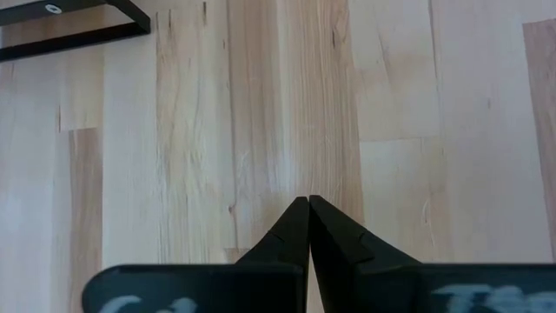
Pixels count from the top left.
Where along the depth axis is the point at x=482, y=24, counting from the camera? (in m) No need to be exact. Its depth is about 0.15 meters.
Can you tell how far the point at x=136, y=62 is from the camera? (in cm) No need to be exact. Depth: 20 centimeters.
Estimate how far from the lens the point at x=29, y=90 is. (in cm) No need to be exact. It's roughly 22 centimeters from the lens.
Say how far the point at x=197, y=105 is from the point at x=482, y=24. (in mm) Straight line: 175 millimeters.
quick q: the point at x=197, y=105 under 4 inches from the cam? No.
